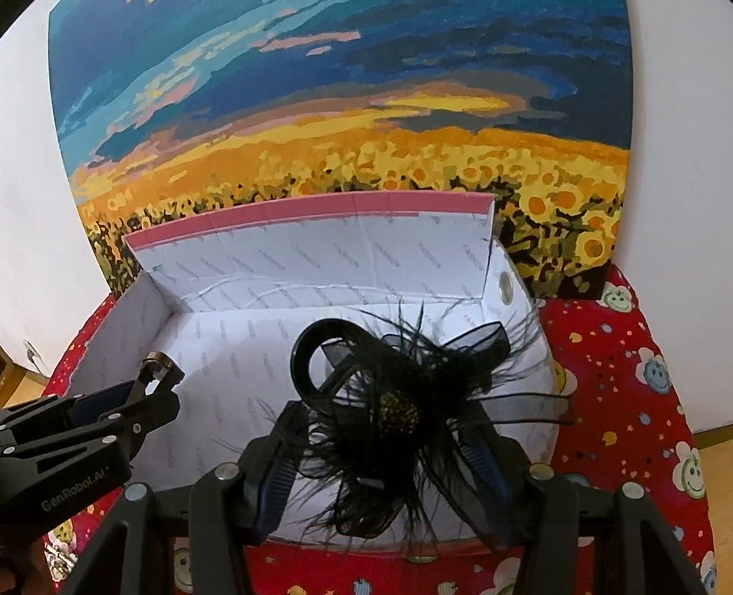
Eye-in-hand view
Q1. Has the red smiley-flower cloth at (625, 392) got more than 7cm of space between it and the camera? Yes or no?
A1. Yes.

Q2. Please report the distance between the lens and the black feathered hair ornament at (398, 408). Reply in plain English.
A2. About 9.3cm from the camera.

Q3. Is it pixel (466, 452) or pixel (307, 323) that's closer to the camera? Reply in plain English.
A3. Pixel (466, 452) is closer to the camera.

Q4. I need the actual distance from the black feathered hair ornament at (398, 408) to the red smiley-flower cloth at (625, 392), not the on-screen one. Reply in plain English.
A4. They're about 15.9cm apart.

